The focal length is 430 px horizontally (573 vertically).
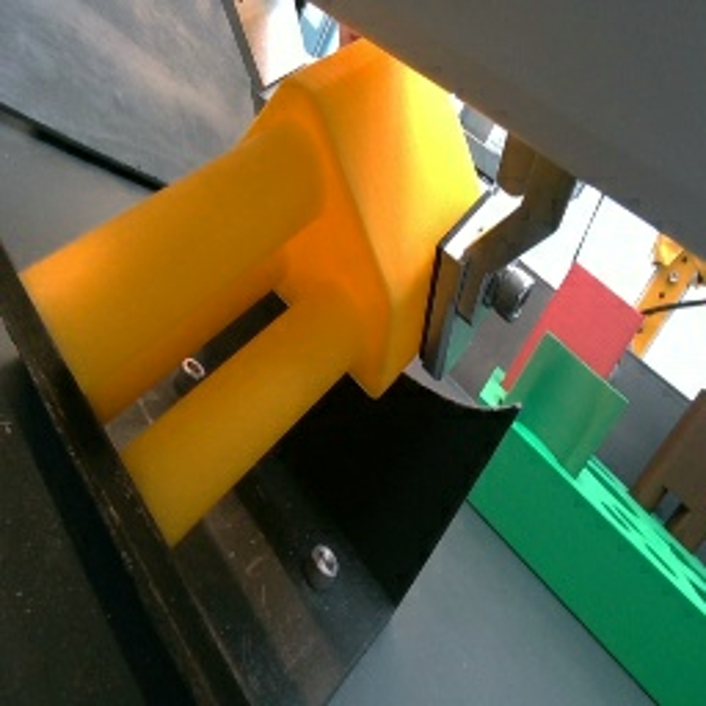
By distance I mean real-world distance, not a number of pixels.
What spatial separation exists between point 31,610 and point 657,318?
635mm

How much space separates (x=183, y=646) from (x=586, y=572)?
275 mm

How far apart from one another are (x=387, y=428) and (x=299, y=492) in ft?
0.128

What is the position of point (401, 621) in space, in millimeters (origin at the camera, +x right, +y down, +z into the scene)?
(21, 76, 161)

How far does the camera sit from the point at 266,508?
146mm

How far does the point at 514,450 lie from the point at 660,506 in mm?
279

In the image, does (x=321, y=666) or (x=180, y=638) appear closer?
(x=180, y=638)

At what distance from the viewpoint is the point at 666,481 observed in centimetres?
40.3

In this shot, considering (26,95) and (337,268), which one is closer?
(337,268)

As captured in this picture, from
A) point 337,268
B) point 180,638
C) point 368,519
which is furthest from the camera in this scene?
point 368,519

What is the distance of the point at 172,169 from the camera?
346 mm

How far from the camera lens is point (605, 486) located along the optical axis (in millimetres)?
351

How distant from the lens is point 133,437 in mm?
131

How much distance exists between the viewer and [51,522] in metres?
0.104

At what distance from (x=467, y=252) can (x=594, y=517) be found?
8.69 inches

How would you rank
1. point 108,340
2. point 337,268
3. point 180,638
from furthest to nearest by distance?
1. point 337,268
2. point 108,340
3. point 180,638

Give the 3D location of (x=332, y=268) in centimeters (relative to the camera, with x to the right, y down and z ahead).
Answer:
(-0.3, -1.7, 11.4)

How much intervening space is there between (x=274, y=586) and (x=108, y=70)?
0.310 metres

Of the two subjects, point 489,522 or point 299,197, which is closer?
point 299,197

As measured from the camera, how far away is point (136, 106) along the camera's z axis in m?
0.322

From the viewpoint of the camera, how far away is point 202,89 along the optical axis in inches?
15.35

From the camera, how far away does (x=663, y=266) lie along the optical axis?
1.746 ft

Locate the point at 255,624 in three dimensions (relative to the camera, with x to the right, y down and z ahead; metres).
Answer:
(-0.023, 0.053, 0.111)
